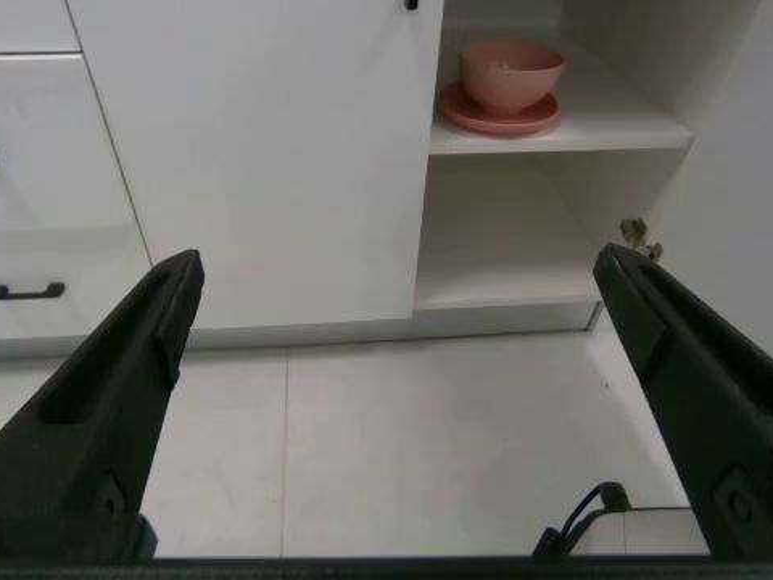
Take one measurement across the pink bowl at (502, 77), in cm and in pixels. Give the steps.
Actual span: about 12.8 cm
Opposite edges: (461, 77), (558, 77)
Span in the image = 558 - 461 = 97 px
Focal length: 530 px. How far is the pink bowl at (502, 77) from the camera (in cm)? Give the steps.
Distance from the camera = focal length * actual span / span in the image = 530 * 12.8 / 97 = 69.9 cm
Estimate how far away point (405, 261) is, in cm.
79.6
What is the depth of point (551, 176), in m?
1.09
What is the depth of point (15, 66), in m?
0.57
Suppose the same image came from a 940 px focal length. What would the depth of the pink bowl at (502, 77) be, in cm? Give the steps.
Distance from the camera = focal length * actual span / span in the image = 940 * 12.8 / 97 = 124.0 cm
